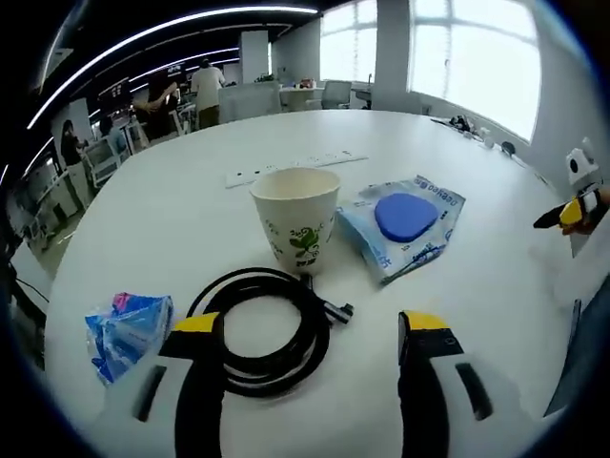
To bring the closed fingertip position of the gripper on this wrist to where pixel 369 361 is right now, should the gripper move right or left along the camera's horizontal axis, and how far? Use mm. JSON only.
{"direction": "right", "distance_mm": 47}

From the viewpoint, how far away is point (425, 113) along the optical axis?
76.29 inches

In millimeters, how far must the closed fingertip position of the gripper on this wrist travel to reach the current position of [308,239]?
50

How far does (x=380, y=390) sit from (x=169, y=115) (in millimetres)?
2350

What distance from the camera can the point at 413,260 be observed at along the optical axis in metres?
0.19

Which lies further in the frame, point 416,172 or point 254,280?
point 416,172

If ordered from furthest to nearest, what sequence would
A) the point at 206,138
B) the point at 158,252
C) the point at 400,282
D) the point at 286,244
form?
the point at 206,138 → the point at 158,252 → the point at 400,282 → the point at 286,244

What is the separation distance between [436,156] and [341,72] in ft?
12.05

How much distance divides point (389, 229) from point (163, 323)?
0.23 meters

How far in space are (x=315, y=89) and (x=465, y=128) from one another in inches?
99.72

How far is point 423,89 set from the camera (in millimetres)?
1817

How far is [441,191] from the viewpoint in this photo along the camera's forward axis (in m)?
0.27

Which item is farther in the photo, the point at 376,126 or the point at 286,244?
the point at 376,126

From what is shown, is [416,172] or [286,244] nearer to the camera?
[286,244]

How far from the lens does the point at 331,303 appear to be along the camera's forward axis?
0.490 ft

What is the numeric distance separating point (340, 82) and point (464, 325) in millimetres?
3137

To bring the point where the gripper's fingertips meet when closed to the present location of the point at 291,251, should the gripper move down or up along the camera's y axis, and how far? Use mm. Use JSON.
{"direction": "up", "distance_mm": 30}

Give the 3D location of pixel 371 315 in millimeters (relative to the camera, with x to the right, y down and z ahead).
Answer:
(51, 76, 155)

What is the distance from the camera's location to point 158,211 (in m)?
0.27

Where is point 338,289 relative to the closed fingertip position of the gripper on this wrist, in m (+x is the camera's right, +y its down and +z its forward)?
(0.027, 0.007, 0.051)

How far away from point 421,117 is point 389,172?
106.4 centimetres

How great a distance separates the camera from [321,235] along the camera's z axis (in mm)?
158

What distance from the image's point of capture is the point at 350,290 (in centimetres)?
17.4

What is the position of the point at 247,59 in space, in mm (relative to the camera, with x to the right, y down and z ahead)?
(-1680, -4347, 3700)

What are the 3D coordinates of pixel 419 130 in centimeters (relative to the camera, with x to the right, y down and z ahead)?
(45.7, -40.5, 69.0)

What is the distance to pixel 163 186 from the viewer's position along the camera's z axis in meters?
0.33

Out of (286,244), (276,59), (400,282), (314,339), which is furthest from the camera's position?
(276,59)
